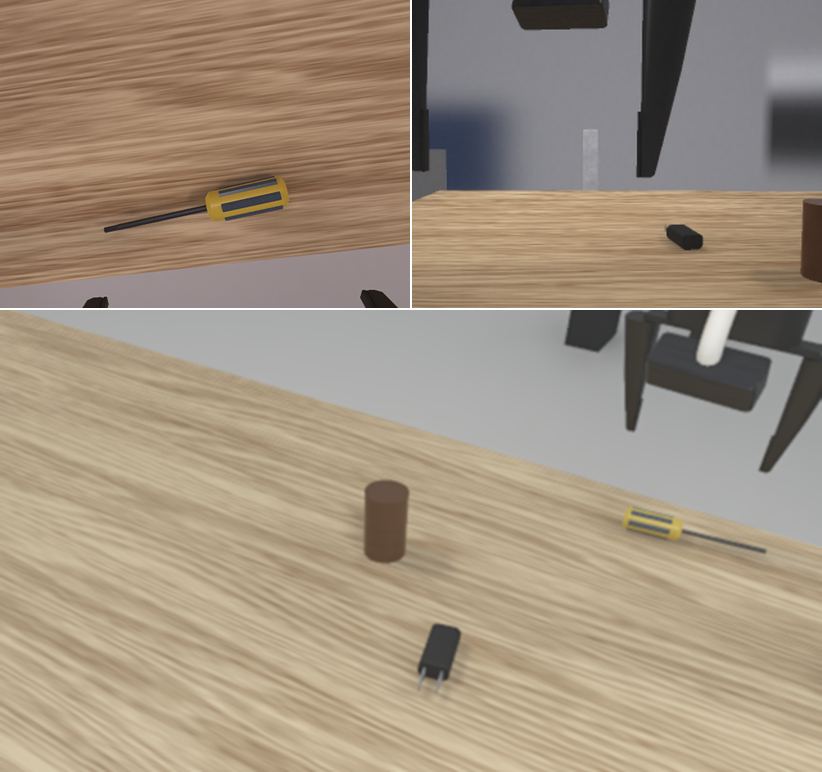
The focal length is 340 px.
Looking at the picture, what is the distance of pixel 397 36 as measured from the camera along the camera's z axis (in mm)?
198

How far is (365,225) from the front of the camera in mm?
260

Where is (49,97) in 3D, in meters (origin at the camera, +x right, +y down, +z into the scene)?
(-0.095, -0.034, 0.207)

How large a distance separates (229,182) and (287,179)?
1.57 inches

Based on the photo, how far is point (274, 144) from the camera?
226 mm

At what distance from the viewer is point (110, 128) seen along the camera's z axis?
21.8 centimetres

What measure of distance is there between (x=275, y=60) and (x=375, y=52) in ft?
0.186

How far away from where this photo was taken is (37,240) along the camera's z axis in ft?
0.848

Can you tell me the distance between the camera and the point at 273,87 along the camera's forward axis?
209 millimetres

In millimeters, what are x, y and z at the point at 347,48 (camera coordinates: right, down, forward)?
(81, -59, 200)

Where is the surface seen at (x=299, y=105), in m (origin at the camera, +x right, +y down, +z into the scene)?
(0.058, -0.030, 0.215)

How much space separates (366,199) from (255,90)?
0.117 m

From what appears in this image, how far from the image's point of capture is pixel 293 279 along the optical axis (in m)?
1.495

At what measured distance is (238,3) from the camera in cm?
18.7

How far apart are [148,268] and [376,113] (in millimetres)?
200

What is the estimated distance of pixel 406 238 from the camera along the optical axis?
0.875 feet
